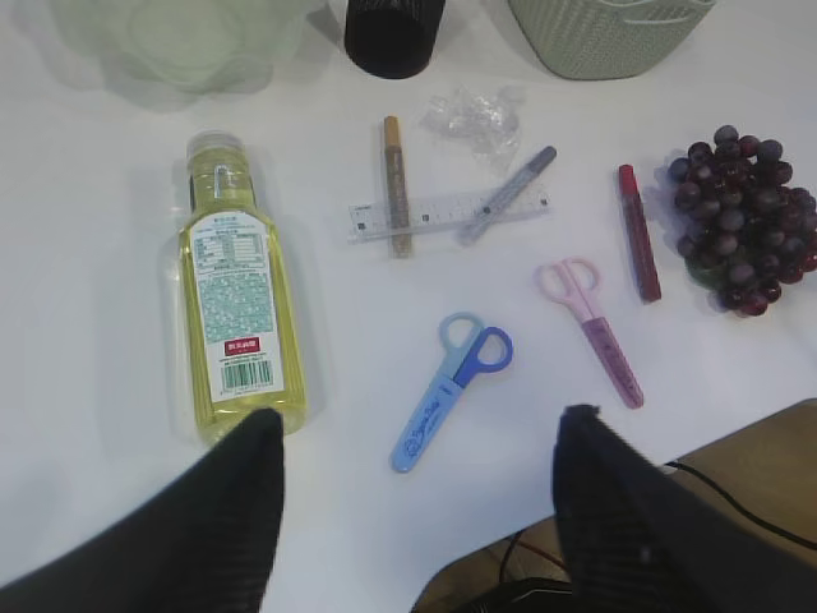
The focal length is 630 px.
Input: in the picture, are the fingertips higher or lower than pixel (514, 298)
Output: Lower
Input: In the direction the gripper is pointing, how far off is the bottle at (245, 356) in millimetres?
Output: 202 mm
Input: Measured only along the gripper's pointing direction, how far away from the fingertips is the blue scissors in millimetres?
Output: 275 mm
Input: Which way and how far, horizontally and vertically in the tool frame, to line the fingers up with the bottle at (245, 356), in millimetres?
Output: Left: 92 mm, down: 85 mm
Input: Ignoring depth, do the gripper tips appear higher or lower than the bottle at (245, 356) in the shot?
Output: Lower
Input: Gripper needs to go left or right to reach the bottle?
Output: Left
